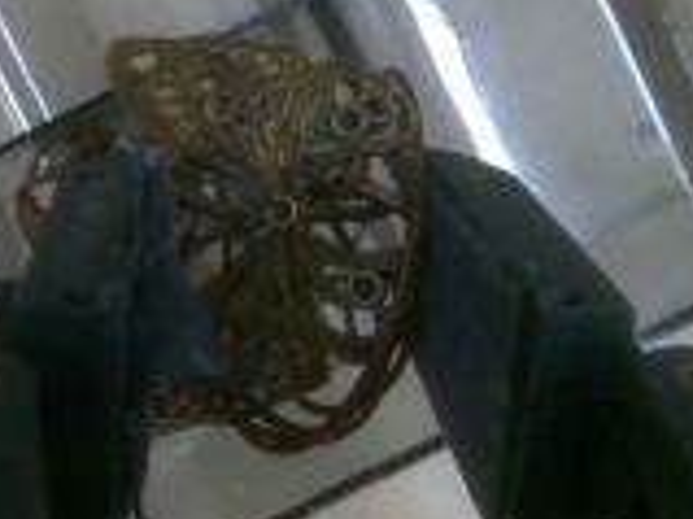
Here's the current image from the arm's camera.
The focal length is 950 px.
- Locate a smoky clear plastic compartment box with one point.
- I'd need a view that shows the smoky clear plastic compartment box, and this one doesn't.
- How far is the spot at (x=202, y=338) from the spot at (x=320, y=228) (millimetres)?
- About 16 millimetres
